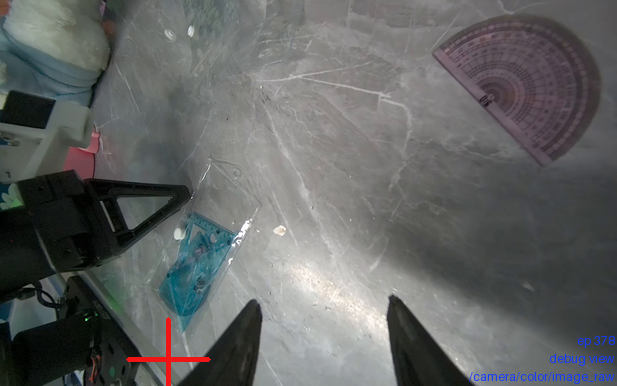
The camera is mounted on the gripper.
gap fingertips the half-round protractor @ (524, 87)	17.3 centimetres
